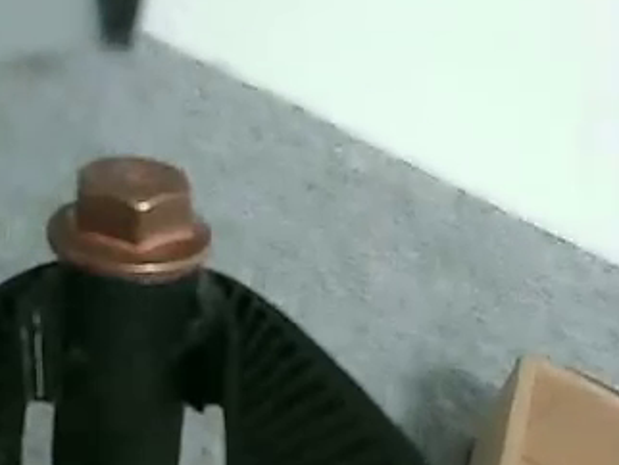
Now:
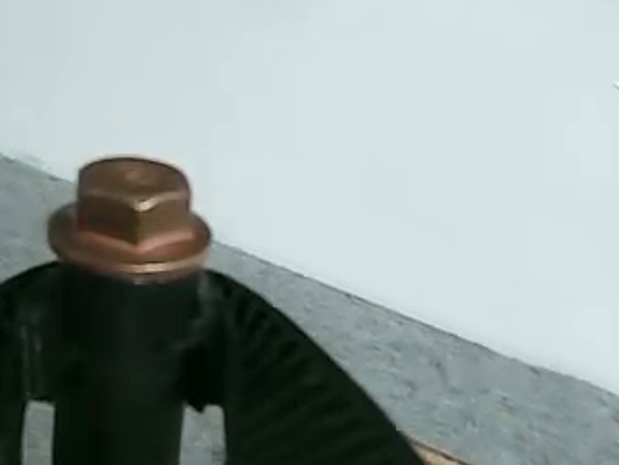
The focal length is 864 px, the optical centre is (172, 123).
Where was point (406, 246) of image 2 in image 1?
out of view
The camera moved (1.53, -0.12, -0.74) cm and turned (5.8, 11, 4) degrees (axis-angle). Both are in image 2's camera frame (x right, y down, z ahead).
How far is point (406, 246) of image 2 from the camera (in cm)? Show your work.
Match in image 1: out of view, so can't triangulate
Depth: about 48.0 cm
